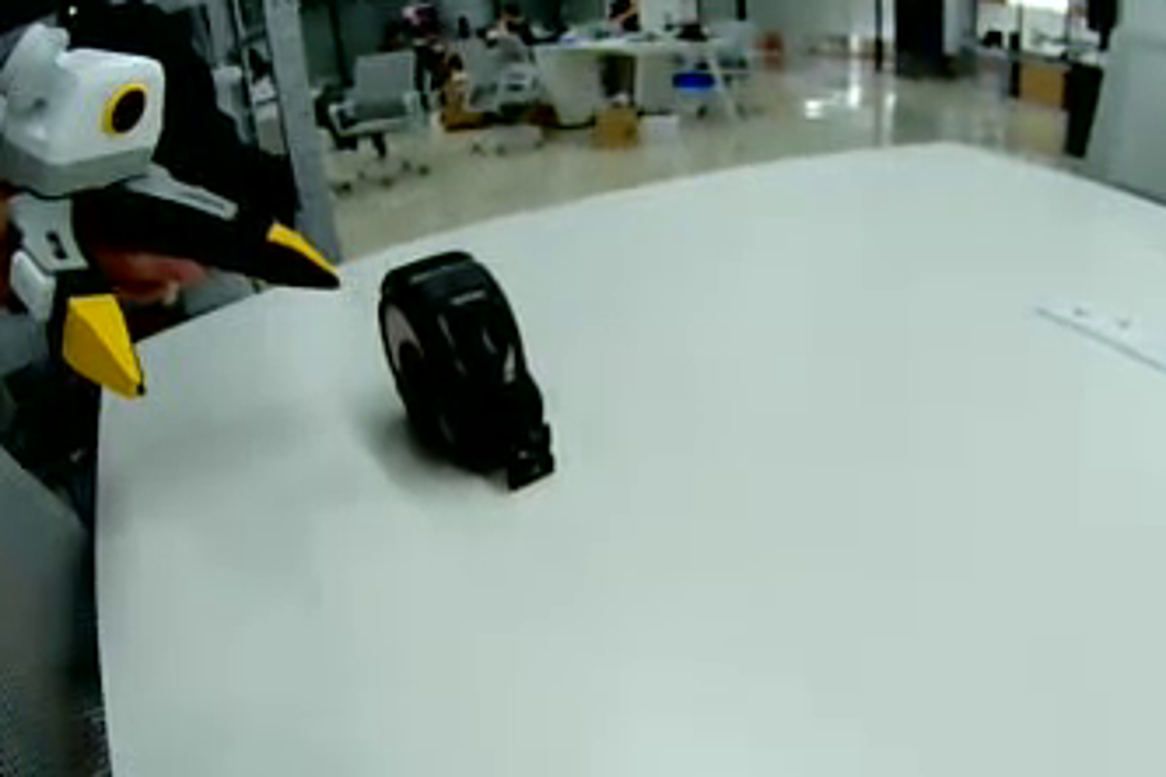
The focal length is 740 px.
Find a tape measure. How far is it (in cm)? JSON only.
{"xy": [463, 362], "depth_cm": 31.0}
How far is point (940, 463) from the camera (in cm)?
29.2
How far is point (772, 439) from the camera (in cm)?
32.1
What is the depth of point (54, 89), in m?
0.23
